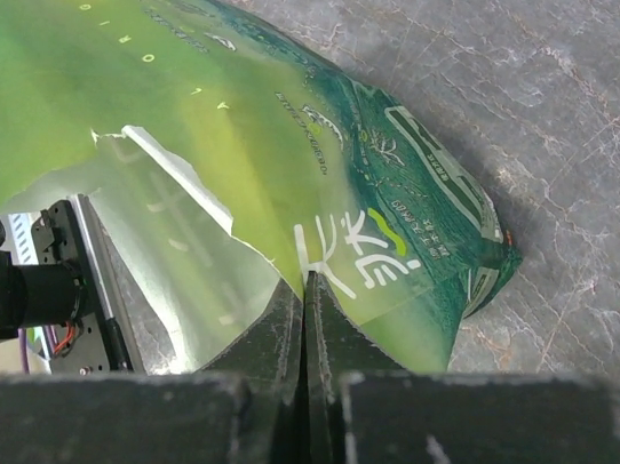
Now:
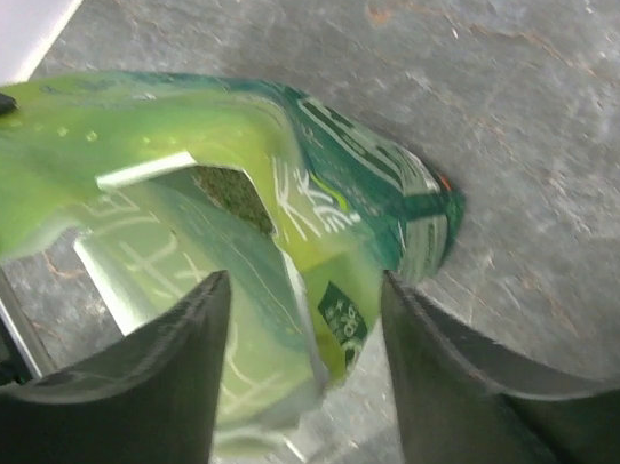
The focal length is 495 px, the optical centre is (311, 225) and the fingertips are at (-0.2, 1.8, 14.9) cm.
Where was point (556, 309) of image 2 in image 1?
out of view
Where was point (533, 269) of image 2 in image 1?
out of view
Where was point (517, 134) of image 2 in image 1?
out of view
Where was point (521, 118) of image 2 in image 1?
out of view
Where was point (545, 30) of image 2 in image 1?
out of view
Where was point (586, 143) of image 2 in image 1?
out of view
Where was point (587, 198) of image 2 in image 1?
out of view
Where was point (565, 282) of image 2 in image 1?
out of view
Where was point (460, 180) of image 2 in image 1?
[580, 186]
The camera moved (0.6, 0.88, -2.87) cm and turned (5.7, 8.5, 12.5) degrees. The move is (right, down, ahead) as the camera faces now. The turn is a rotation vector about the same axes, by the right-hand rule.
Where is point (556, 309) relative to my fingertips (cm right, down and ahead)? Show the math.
Same point in image 1: out of view, so can't triangulate
Depth by eye ≈ 30.9 cm
Right of the camera = (x - centre x) × depth / focal length = (556 - 311) × 30.9 / 495 = 15.3 cm
Down from the camera = (y - centre y) × depth / focal length = (309 - 225) × 30.9 / 495 = 5.2 cm
From the fingertips = (right, down, depth) - fingertips = (15.3, 5.2, 30.9) - (-0.2, 1.8, 14.9) = (15.5, 3.4, 16.0) cm
If I closed now, would that point be between the fingertips? no
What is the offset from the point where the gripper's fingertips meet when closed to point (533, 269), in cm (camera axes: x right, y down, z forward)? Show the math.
Same point in image 1: out of view, so can't triangulate
Depth by eye ≈ 31.5 cm
Right of the camera = (x - centre x) × depth / focal length = (533 - 311) × 31.5 / 495 = 14.1 cm
Down from the camera = (y - centre y) × depth / focal length = (269 - 225) × 31.5 / 495 = 2.8 cm
From the fingertips = (right, down, depth) - fingertips = (14.1, 2.8, 31.5) - (-0.2, 1.8, 14.9) = (14.3, 1.0, 16.6) cm
If I closed now, would that point be between the fingertips? no
